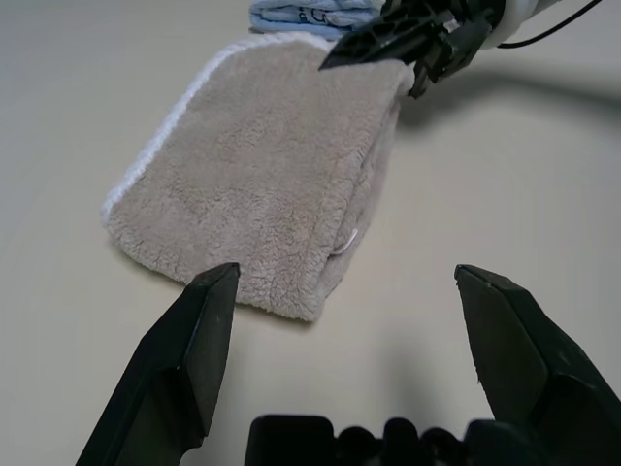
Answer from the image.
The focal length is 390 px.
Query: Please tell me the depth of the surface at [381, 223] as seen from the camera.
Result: Somewhere near 234 millimetres.
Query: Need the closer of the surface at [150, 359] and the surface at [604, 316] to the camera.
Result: The surface at [150, 359].
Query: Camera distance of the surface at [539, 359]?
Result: Around 76 millimetres.
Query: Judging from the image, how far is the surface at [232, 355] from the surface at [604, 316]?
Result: My estimate is 180 millimetres.
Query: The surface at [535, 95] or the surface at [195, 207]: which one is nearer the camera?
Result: Closer: the surface at [195, 207]
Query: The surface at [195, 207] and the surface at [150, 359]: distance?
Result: ~151 millimetres
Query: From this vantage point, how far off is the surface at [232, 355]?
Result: The camera is 178 millimetres from the surface at [232, 355].
